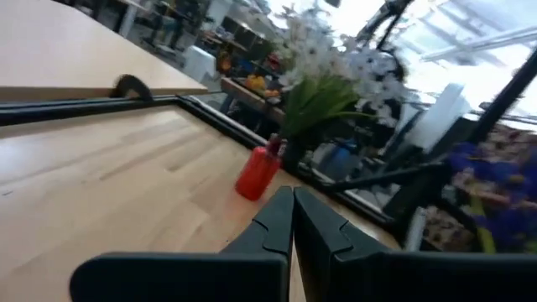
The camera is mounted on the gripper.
Input: Compute the real length of the red vase. In centimetres, please. Number only.
Output: 12.6
Input: Teleop here, how wide is the red vase so I can set the jaws? In centimetres, please. Number only.
Output: 5.4
Input: Depth of the red vase from the viewer? In centimetres, please. Number only.
Output: 50.2
